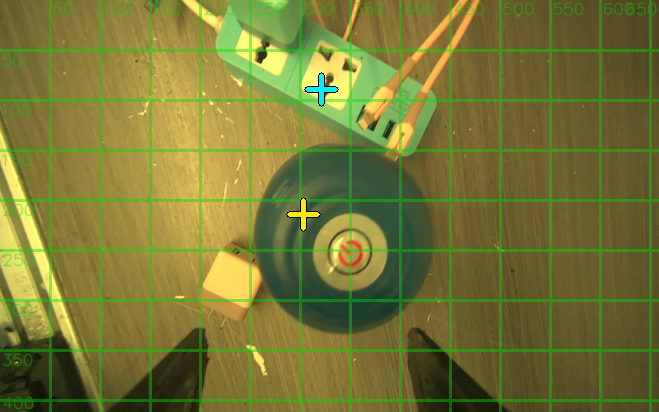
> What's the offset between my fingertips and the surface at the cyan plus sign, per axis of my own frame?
0.001m right, then 0.085m up, then 0.116m forward.
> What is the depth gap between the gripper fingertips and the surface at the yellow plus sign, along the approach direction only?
0.016m.
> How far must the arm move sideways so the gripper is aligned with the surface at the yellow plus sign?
0.006m left.
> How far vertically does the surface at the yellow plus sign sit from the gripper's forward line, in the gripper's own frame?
0.046m up.
